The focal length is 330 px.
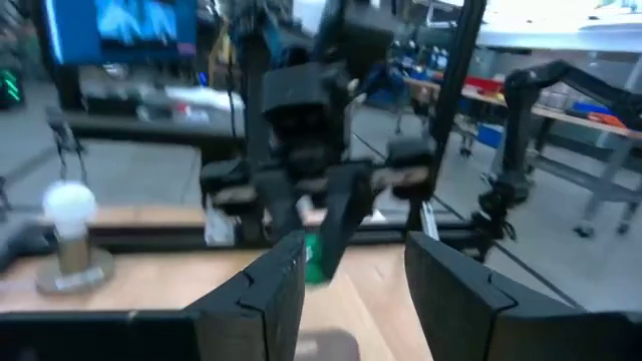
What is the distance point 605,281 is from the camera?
2.252m

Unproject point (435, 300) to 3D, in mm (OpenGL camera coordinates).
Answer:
(29, -30, -83)

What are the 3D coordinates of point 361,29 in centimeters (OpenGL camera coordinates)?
(2.9, 11.9, -24.9)

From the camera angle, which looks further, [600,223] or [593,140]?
[600,223]

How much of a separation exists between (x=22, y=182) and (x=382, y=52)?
10.063 feet

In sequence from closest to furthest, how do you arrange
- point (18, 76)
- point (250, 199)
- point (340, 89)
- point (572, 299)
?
point (340, 89) → point (250, 199) → point (572, 299) → point (18, 76)

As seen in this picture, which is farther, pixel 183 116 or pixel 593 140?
pixel 593 140

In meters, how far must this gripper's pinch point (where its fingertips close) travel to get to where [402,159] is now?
0.148

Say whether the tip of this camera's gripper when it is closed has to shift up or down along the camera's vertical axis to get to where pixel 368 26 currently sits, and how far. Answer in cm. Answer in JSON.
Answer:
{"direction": "up", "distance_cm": 14.0}

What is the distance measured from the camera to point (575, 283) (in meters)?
2.174

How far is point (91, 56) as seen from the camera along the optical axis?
0.749 metres

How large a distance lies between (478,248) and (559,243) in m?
2.471

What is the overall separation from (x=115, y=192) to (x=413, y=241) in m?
2.774

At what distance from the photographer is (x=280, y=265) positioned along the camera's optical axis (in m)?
0.078

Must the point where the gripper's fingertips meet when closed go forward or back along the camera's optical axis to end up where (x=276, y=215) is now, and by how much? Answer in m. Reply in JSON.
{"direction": "forward", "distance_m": 0.122}

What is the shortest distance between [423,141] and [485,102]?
4404 mm

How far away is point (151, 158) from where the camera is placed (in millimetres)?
3078

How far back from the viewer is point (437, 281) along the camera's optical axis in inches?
3.20

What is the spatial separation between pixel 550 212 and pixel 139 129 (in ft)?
12.288

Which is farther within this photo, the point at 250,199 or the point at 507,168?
the point at 507,168

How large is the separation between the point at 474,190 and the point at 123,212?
351.2cm

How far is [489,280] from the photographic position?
0.070 metres

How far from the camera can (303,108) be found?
22.3 centimetres

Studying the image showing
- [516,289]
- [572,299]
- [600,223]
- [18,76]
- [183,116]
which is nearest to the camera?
[516,289]

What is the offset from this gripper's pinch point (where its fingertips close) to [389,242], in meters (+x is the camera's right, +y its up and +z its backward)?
(0.137, -0.111, -0.616)

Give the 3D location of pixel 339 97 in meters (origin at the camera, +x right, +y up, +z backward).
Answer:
(0.011, 0.062, -0.233)

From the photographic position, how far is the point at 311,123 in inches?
9.49
